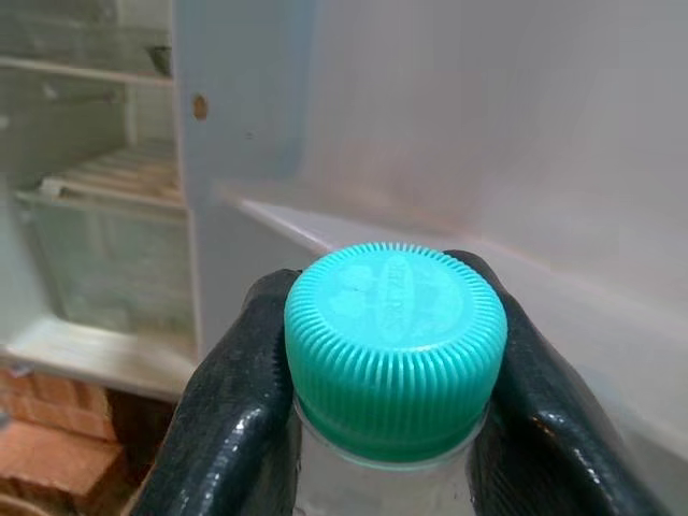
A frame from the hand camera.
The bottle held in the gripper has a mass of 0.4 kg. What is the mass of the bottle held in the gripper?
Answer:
0.4 kg
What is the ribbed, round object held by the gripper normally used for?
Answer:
It is used to close a bottle and keep its contents from spilling.
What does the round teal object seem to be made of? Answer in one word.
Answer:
Plastic
Which one's further back, the spot at [378, 123] or the spot at [629, 331]?
Answer:
The spot at [378, 123]
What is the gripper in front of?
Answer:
An open, empty-looking refrigerator
